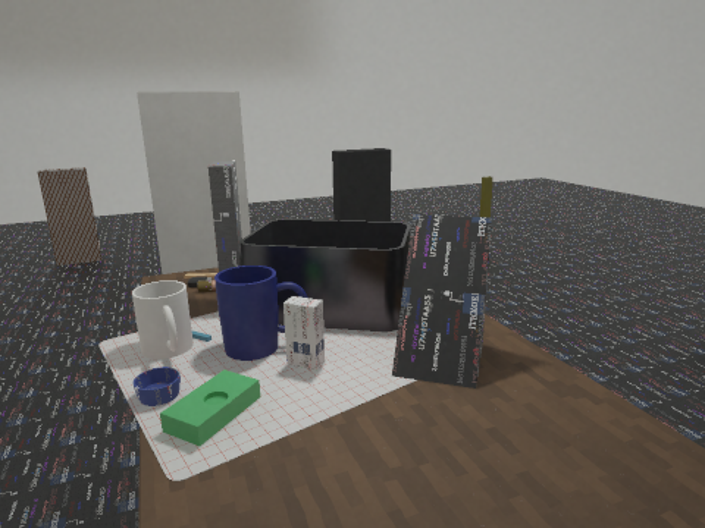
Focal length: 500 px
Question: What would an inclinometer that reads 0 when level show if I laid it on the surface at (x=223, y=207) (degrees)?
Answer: 90

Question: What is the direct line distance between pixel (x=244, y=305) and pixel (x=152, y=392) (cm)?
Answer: 15

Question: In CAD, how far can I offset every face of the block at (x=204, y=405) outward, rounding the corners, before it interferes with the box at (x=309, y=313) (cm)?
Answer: 8

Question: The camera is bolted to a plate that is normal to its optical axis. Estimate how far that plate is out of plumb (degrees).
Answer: 18

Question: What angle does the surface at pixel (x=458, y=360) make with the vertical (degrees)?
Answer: 33

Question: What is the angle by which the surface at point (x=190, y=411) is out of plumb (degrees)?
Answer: 90

